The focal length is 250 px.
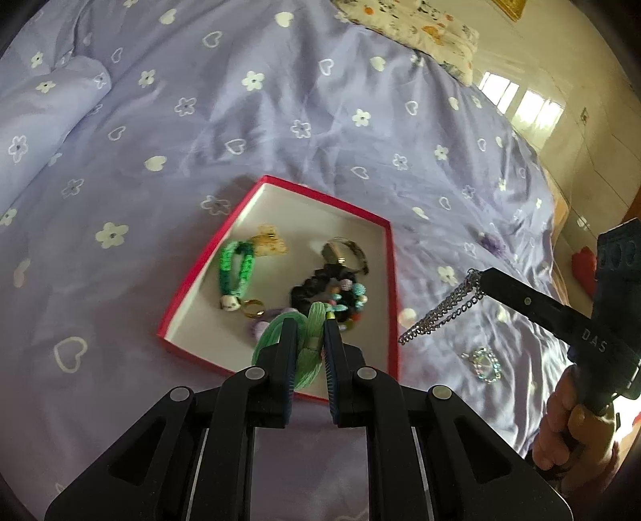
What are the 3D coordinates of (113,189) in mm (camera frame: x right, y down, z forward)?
(-276, -106, 258)

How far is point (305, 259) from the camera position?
0.30m

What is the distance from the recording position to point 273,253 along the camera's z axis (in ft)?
0.94

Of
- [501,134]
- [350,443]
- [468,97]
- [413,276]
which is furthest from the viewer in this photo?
[501,134]

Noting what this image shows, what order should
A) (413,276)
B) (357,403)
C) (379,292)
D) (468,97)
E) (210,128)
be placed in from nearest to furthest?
(357,403), (379,292), (413,276), (210,128), (468,97)

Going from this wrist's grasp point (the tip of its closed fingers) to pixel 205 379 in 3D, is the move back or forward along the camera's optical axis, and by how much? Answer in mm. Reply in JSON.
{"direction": "forward", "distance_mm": 43}

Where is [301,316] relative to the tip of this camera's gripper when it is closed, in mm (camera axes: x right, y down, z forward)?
(-4, -8, -6)

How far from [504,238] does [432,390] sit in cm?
81.0

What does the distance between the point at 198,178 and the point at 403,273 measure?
334mm

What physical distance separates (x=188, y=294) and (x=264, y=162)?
27.8 cm

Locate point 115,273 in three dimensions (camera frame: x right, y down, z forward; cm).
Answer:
(-20.0, 1.0, 19.8)

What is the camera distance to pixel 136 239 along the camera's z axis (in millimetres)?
233

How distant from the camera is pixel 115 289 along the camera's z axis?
0.19 m

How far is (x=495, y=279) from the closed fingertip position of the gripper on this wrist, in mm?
128

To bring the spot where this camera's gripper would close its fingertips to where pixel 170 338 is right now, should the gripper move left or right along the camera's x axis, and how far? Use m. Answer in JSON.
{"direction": "left", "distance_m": 0.120}

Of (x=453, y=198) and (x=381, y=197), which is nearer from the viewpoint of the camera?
(x=381, y=197)

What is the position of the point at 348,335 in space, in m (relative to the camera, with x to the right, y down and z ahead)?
(0.041, 0.075, 0.249)

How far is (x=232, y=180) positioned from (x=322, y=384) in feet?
1.00

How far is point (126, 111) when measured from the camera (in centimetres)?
31.8

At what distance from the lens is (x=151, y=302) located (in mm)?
199

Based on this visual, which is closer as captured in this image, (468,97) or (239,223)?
(239,223)

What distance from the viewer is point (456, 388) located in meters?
0.23

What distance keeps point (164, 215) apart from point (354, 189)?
1.036ft

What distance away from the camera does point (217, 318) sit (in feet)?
0.72

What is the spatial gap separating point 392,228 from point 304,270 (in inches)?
7.83

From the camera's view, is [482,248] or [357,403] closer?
[357,403]

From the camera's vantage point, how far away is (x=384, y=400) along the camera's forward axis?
2.54 inches
